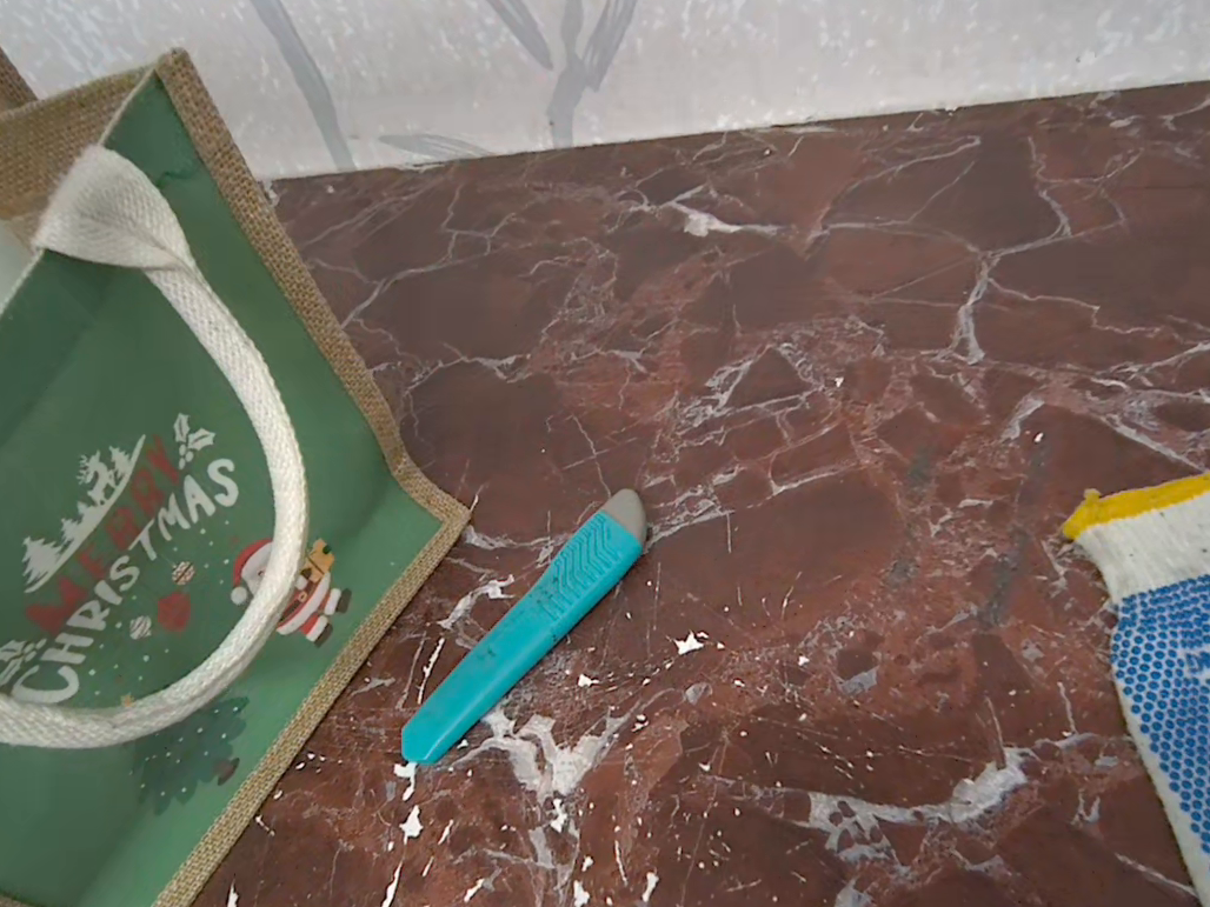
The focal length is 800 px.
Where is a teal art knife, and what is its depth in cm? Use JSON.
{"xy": [603, 549], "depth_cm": 38.6}
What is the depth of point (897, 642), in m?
0.347
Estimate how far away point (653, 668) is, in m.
0.362
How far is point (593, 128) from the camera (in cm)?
64.0
